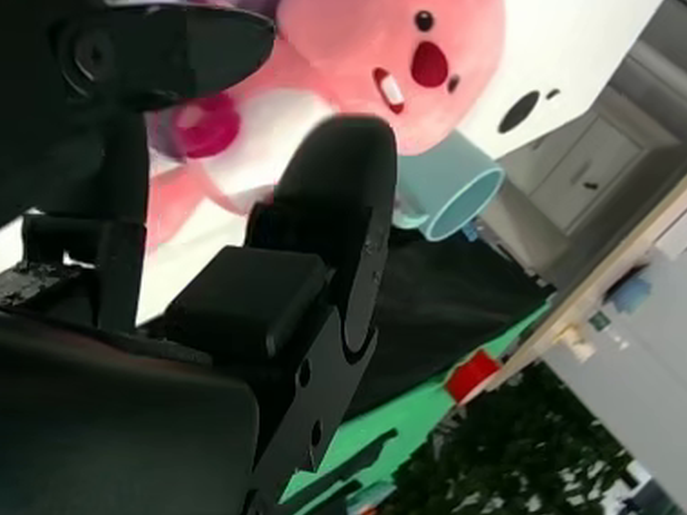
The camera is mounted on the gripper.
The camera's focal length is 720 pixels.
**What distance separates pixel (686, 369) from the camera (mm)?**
2381 mm

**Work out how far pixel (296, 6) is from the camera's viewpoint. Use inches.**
13.5 in

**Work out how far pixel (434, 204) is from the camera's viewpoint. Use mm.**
520 mm

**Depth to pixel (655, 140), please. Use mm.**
1897 mm

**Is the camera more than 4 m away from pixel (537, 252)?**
No

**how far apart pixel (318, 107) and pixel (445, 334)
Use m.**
0.799 m

